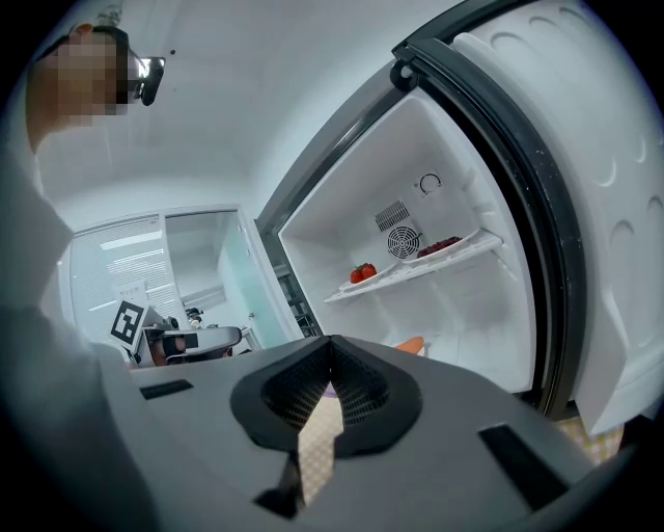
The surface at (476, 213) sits 21cm from the camera.
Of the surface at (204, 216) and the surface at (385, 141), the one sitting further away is the surface at (204, 216).
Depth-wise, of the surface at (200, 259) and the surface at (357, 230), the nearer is the surface at (357, 230).
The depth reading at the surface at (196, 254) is 138cm.
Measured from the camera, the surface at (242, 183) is 175cm away.
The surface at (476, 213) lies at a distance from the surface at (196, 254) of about 208cm.
